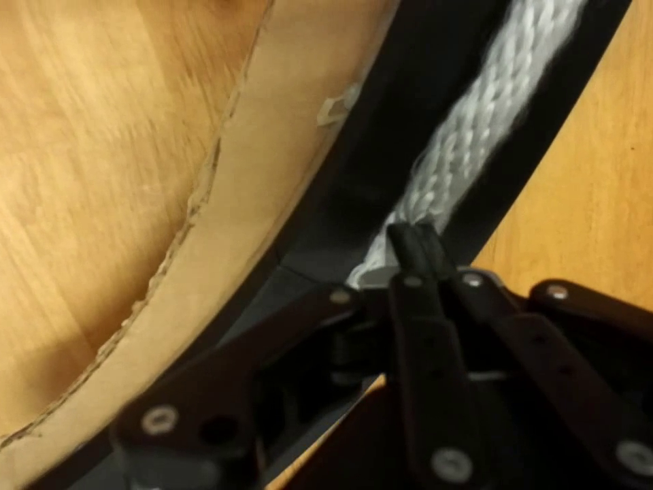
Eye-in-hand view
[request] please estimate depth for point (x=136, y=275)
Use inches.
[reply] The camera is 10 in from point (x=136, y=275).
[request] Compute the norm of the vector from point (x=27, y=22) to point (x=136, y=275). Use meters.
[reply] They're about 0.12 m apart.
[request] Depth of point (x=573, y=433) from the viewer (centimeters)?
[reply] It's 7 cm away.
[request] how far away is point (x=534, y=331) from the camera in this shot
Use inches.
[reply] Depth: 4 in.
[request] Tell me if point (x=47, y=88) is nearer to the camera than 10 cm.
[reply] nope
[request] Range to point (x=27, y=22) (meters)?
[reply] Roughly 0.20 m from the viewpoint.
